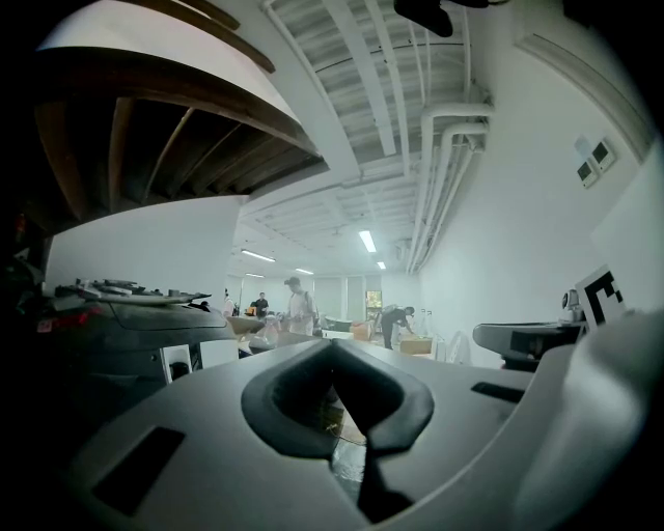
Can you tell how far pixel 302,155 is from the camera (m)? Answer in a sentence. By my estimate, pixel 302,155 is 1.32 meters from the camera.
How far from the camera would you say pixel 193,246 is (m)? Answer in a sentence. The distance from the camera to pixel 193,246 comes out to 1.42 meters.
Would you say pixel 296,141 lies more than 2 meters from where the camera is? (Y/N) N
